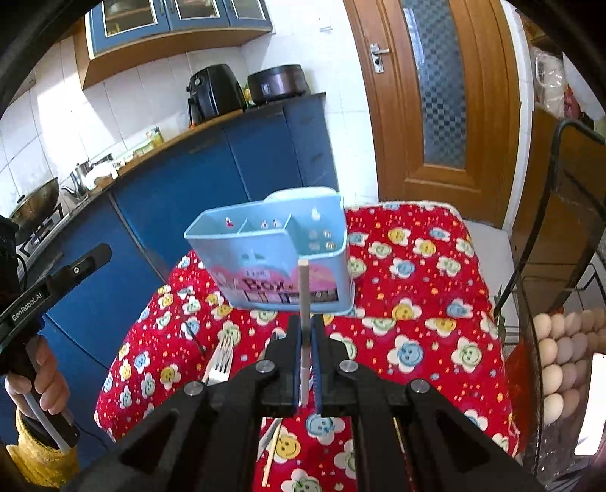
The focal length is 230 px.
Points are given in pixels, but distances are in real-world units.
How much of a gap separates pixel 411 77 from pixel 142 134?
4.517ft

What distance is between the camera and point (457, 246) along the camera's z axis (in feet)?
1.02

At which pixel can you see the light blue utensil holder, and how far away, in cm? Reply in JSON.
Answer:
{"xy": [273, 257], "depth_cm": 23.9}

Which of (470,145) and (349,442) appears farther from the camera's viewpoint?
(470,145)

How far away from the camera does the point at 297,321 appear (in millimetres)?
111

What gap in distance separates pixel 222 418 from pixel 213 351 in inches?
10.30

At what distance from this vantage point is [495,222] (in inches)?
41.25

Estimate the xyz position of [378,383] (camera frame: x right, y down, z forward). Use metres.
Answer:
(0.025, 0.040, 0.067)

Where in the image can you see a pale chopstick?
(303, 291)

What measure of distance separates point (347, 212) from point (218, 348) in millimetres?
325

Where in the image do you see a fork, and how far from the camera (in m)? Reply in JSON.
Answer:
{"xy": [224, 359], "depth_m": 0.270}

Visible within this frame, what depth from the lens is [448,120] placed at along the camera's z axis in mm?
867

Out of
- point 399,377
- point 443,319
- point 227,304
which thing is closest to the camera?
point 399,377

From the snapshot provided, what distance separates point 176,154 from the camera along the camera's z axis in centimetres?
59.2

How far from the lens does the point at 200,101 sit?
31.16 inches

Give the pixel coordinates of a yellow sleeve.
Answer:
(43, 459)

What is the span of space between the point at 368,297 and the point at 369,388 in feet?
0.81

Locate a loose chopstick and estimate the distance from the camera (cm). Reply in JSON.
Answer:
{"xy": [273, 450], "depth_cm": 17.6}

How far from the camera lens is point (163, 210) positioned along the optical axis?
613 millimetres

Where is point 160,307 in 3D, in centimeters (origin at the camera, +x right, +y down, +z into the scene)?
(-26.8, 8.3, 36.8)

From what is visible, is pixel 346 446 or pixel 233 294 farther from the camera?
pixel 233 294

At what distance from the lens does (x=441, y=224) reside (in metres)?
0.36

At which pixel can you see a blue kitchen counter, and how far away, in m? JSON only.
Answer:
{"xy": [212, 170], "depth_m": 0.730}
